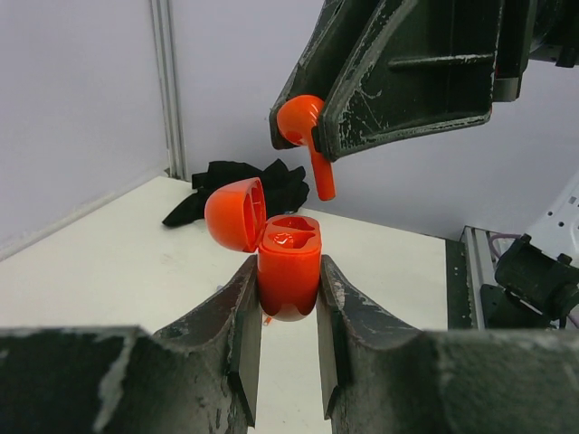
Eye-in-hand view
Q1. Need depth of point (66, 102) from the camera.
A1. 62.9 centimeters

Q2. which is nearer, point (284, 403) or point (349, 374)
A2. Point (349, 374)

Q3. Which is closest to the camera between point (364, 242) and point (316, 283)?
A3. Point (316, 283)

Q4. Work out how far point (134, 259) is from the camera's viewpoint.
A4. 59.8 centimeters

Q5. what is distance of point (370, 112) to the camera
A5. 10.9 centimeters

Q6. Determine the distance from point (370, 112) to point (284, 403).
A6. 37.6 centimeters

Q7. How far apart, point to point, are point (316, 283) and point (364, 242)?
A7. 59.7 centimeters

